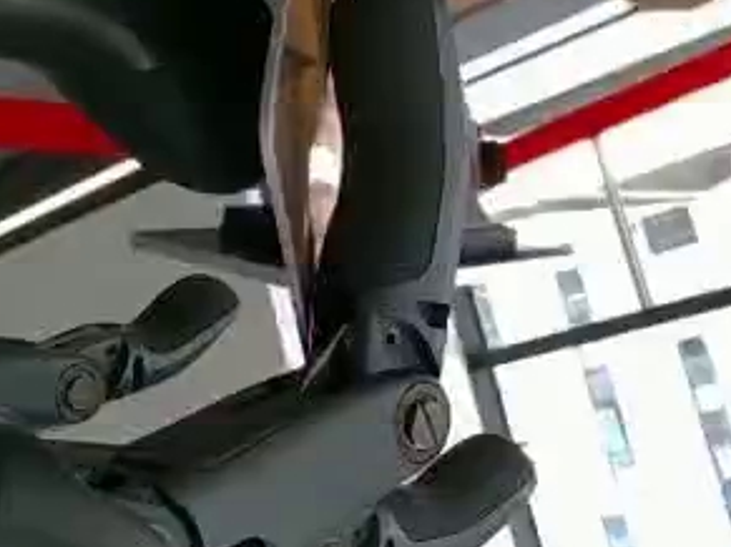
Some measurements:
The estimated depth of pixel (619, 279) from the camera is 3.77m.
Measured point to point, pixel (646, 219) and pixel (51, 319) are 2.09m apart.
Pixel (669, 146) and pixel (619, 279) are 0.49m apart.
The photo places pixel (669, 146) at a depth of 3.64m.
